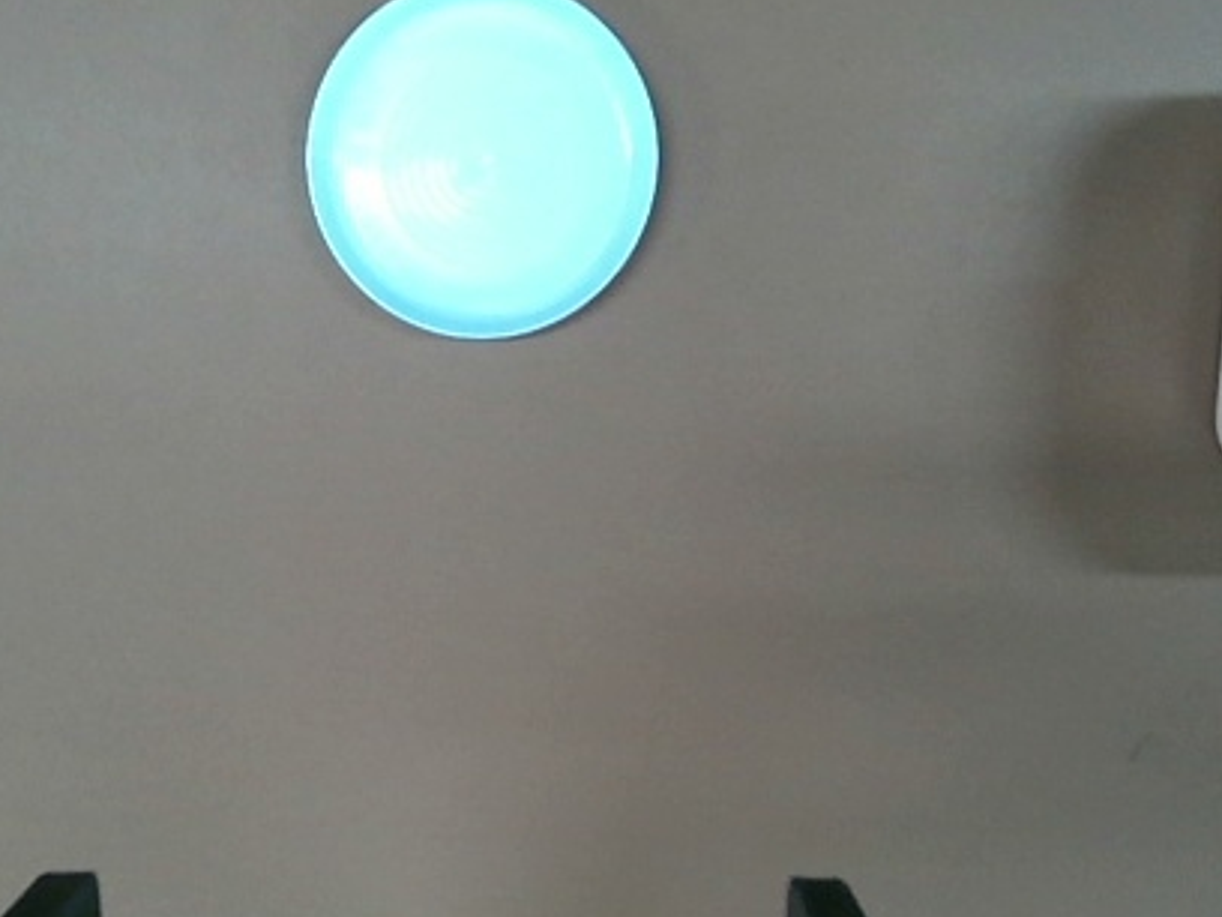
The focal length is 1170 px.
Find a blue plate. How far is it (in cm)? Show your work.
Location: (483, 133)
Opposite edges: (356, 29), (606, 280)
Size in the image = sqrt((606 - 356)**2 + (280 - 29)**2) = 354 px
True size ~ 18.6 cm
Distance from the camera = focal length * true size / size in the image = 1170 * 18.6 / 354 = 61.5 cm
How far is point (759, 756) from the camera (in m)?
0.685
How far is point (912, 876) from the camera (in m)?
0.694
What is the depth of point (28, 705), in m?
0.700
